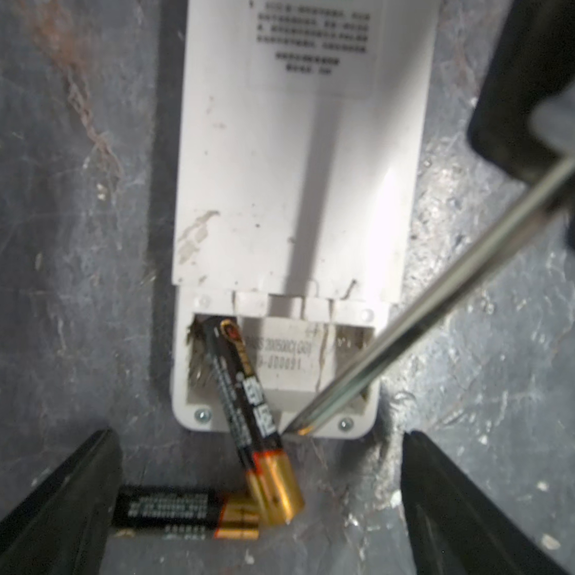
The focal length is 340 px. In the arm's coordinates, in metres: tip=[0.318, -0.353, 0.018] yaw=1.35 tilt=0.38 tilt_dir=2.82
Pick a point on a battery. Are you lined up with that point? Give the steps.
Battery: pixel (153, 512)
Going straight down, the gripper lands at: (254, 456)
Offset right in the picture ~ -0.028 m
Offset up in the picture ~ -0.013 m
Picture right, in the arm's axes = (cos(yaw), sin(yaw)) = (cos(1.35), sin(1.35)) = (0.219, 0.976)
Picture up, in the arm's axes = (-sin(yaw), cos(yaw)) = (-0.976, 0.219)
Move = offset right * picture right + offset up * picture up = -0.028 * (0.219, 0.976) + (-0.013) * (-0.976, 0.219) = (0.007, -0.030) m
Target = tip + move = (0.318, -0.353) + (0.007, -0.030) = (0.325, -0.383) m
Length of the move = sqrt(0.007**2 + (-0.030)**2) = 0.031 m
Lined up (within 0.02 m)? 0.031 >= 0.02, so no
